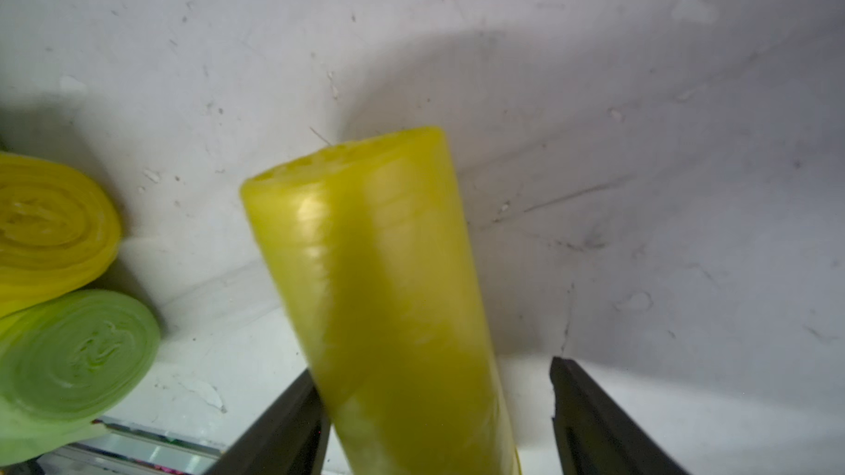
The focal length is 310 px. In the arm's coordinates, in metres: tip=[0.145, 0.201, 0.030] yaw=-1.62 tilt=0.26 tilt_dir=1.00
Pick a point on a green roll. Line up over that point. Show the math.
Green roll: at (78, 345)
Going straight down, the gripper lands at: (441, 380)
Gap right in the picture: about -0.134 m
Gap up in the picture: about -0.006 m, after correcting for the viewing angle (in raw pixels, the point is above the landing spot)
Picture right, in the arm's axes = (cos(yaw), sin(yaw)) = (cos(-1.62), sin(-1.62)) = (-0.049, -0.999)
Picture up, in the arm's axes = (-sin(yaw), cos(yaw)) = (0.999, -0.049)
Move = gap right * picture right + gap up * picture up = -0.134 * (-0.049, -0.999) + (-0.006) * (0.999, -0.049) = (0.001, 0.134) m
New position = tip + move = (0.145, 0.201) + (0.001, 0.134) = (0.146, 0.335) m
Distance to move = sqrt(0.001^2 + 0.134^2) = 0.134 m
Lined up already (within 0.02 m)? 0.134 >= 0.02, so no
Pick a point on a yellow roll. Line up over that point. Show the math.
Yellow roll: at (72, 216)
Going straight down, the gripper lands at: (441, 380)
Gap right in the picture: about -0.130 m
Gap up in the picture: about 0.040 m
Picture right, in the arm's axes = (cos(yaw), sin(yaw)) = (cos(-1.62), sin(-1.62)) = (-0.049, -0.999)
Picture up, in the arm's axes = (-sin(yaw), cos(yaw)) = (0.999, -0.049)
Move = gap right * picture right + gap up * picture up = -0.130 * (-0.049, -0.999) + 0.040 * (0.999, -0.049) = (0.046, 0.128) m
New position = tip + move = (0.145, 0.201) + (0.046, 0.128) = (0.191, 0.329) m
Distance to move = sqrt(0.046^2 + 0.128^2) = 0.136 m
Lined up already (within 0.02 m)? 0.136 >= 0.02, so no
